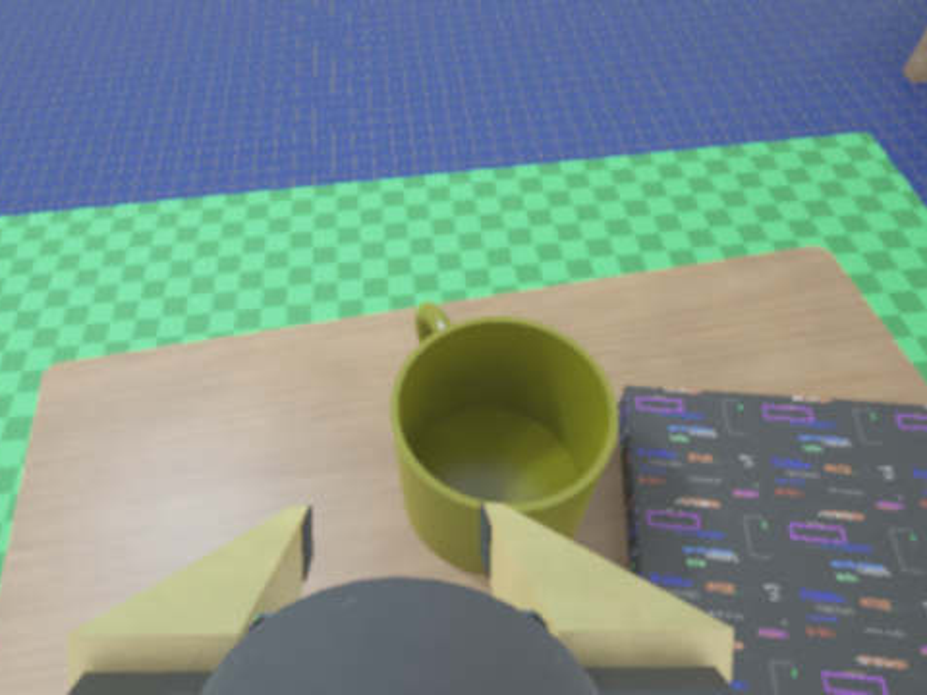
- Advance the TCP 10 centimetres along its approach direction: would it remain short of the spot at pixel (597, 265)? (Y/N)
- Y
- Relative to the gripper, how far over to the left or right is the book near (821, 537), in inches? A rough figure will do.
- 7 inches to the right or so.
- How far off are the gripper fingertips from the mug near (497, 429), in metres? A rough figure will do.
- 0.18 metres.
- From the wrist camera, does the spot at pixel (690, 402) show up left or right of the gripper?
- Hmm, right.
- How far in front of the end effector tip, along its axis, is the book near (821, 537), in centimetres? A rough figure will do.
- 11 centimetres or so.
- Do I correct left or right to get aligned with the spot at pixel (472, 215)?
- From what I can see, right.
